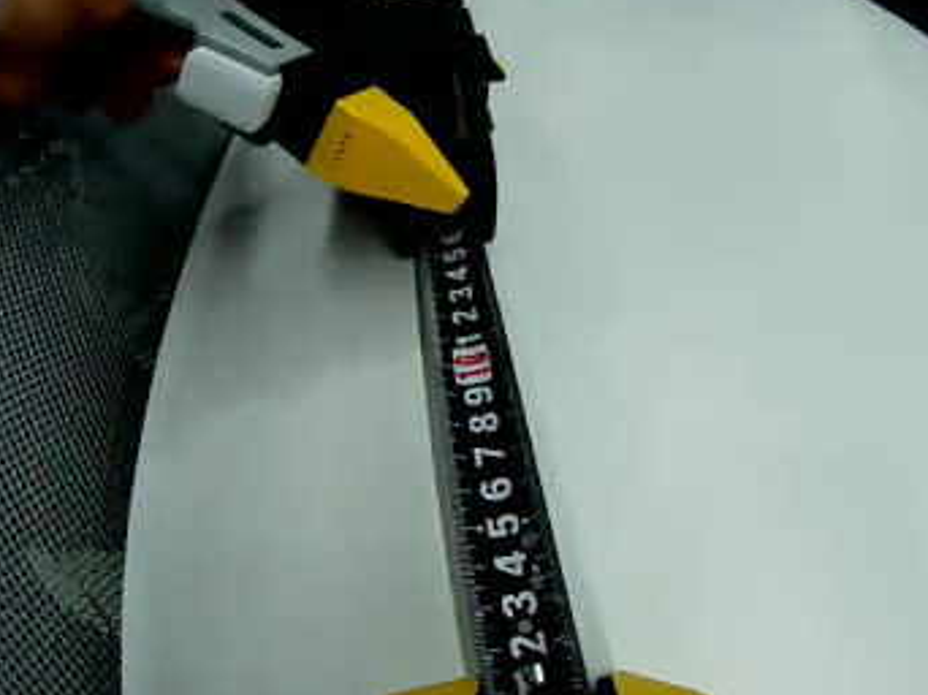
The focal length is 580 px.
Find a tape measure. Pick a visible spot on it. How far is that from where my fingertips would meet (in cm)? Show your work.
Where the fingertips would meet: at (562, 654), depth ≈ 12.5 cm
Tape measure: at (514, 601), depth ≈ 11.8 cm
Ahead = object depth - fingertip depth = 11.8 - 12.5 = -0.7 cm
Right of the fingertips ≈ -1.1 cm
Down from the fingertips ≈ -1.7 cm
Distance = √(ahead² + right² + down²) = √((-0.7)² + (-1.1)² + (-1.7)²) = 2.1 cm
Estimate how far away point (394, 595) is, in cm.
13.6
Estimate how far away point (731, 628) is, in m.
0.125
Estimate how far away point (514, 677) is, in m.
0.106
